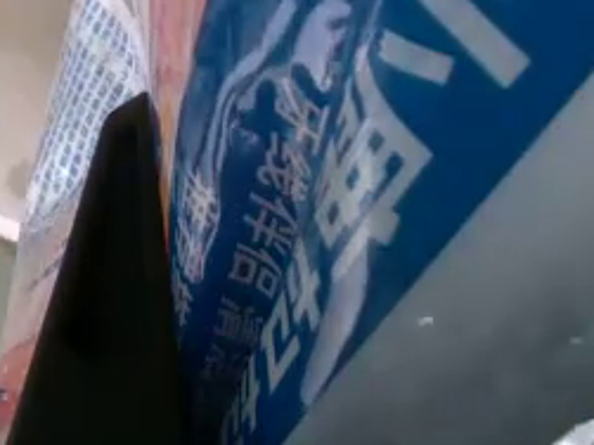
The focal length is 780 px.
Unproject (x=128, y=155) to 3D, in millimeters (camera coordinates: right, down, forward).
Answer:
(-22, -9, 101)

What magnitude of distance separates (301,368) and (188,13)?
42mm

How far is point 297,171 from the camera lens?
0.233ft

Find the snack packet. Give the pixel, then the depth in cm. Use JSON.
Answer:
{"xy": [429, 152], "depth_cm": 5.9}

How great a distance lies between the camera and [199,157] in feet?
0.267

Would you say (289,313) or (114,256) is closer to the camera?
(289,313)

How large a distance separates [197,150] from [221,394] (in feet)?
0.083

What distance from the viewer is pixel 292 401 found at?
6.8 centimetres

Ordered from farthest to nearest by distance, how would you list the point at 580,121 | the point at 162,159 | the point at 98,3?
the point at 98,3, the point at 162,159, the point at 580,121

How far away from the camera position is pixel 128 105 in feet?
0.355

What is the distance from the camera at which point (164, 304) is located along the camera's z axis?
8.5 cm

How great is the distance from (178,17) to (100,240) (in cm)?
2.8

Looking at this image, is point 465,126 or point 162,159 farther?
point 162,159

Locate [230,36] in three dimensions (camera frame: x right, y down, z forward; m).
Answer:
(-0.007, -0.019, 0.076)

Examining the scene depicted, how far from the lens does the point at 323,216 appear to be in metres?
0.066

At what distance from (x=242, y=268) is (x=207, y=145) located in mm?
14

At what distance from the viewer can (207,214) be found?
0.080m

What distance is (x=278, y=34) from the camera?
0.072m
